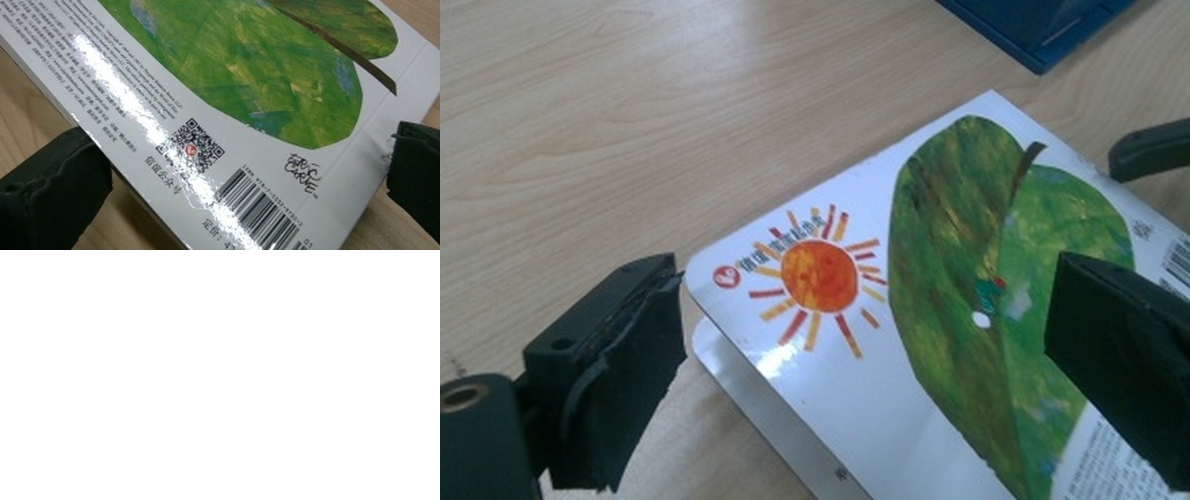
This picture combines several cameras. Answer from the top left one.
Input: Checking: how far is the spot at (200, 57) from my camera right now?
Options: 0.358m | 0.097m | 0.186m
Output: 0.097m
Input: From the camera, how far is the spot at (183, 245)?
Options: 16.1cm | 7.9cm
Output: 7.9cm
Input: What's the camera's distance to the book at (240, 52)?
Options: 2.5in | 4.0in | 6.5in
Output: 4.0in
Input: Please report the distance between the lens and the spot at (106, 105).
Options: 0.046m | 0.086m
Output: 0.086m
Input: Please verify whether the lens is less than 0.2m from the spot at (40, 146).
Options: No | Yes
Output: Yes
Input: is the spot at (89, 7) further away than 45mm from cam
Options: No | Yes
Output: Yes
